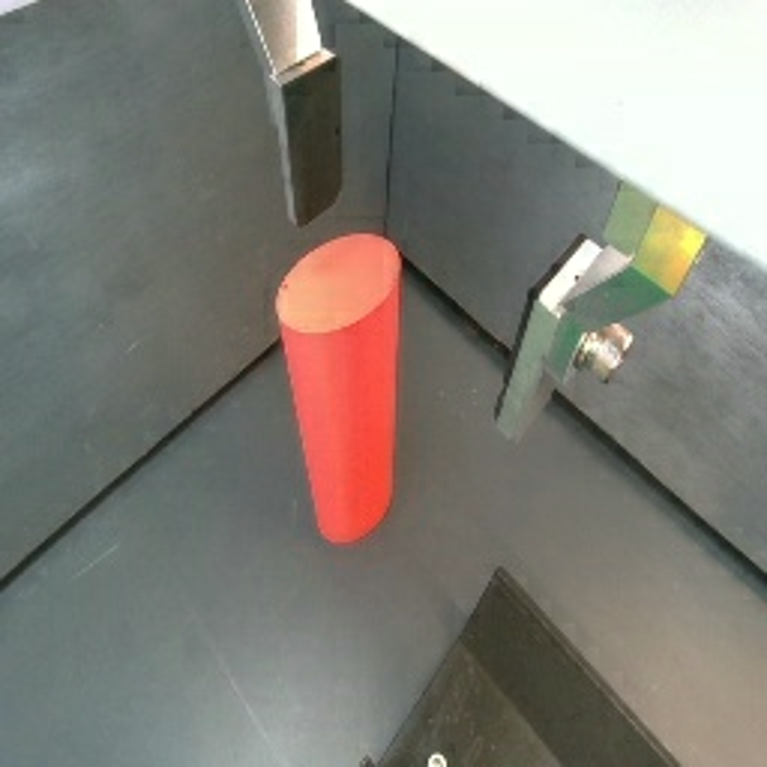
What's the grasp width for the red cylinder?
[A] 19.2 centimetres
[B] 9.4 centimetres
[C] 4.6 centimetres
[C] 4.6 centimetres
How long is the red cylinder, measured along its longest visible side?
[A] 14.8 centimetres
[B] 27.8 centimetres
[A] 14.8 centimetres
